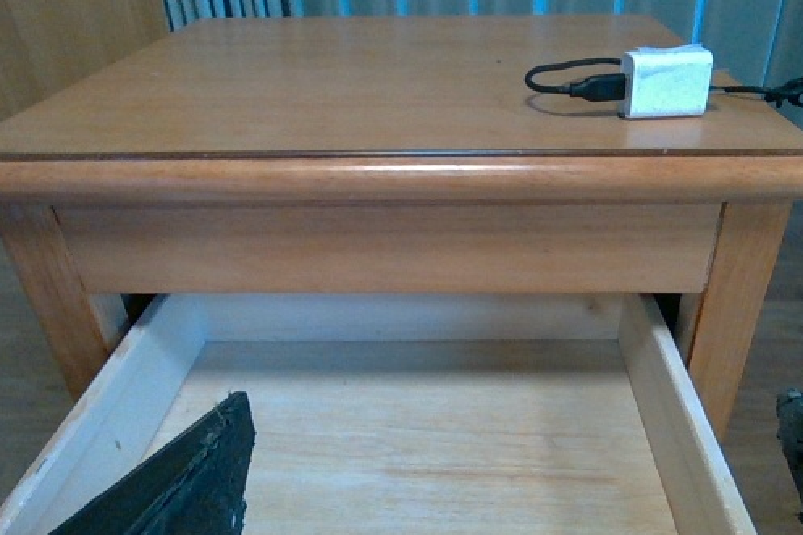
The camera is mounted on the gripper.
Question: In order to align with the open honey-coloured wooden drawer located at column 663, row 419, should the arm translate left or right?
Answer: right

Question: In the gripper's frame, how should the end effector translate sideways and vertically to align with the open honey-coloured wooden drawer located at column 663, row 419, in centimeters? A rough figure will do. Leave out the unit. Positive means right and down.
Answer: (12, 21)

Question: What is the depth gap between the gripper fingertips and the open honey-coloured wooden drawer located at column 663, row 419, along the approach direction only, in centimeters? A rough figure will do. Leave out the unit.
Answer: 22

